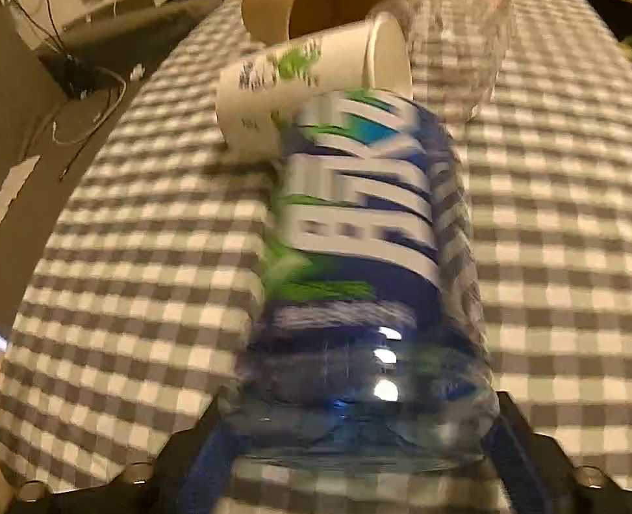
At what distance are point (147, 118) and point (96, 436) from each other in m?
0.218

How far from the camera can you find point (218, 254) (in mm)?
181

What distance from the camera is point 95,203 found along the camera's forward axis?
22.8cm

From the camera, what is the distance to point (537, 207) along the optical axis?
0.158 meters

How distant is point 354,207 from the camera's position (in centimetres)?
9.6

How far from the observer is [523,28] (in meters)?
0.248

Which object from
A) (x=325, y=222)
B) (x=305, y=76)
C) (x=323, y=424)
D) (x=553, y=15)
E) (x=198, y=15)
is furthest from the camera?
(x=198, y=15)

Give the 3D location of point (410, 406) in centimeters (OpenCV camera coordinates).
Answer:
(1.8, 2.9, 7.4)

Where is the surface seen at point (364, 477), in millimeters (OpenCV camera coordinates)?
(14, 72, 117)

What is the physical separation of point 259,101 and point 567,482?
17.2cm

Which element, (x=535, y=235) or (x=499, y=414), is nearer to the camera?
(x=499, y=414)

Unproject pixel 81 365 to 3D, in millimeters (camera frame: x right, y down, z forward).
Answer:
(-115, 49, 165)

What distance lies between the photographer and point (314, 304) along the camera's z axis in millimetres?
86

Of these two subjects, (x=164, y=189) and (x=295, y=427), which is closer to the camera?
(x=295, y=427)

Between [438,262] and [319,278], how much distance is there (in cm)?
2.8

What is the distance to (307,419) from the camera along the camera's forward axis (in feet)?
0.251

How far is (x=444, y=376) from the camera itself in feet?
0.255

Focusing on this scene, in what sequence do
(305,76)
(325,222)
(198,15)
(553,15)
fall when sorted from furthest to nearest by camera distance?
(198,15) > (553,15) > (305,76) > (325,222)

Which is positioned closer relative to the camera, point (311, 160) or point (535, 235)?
point (311, 160)

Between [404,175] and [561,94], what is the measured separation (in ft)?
0.584

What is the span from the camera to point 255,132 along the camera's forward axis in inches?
6.92

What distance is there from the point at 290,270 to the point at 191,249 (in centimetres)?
10.8

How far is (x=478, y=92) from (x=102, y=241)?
0.232 meters
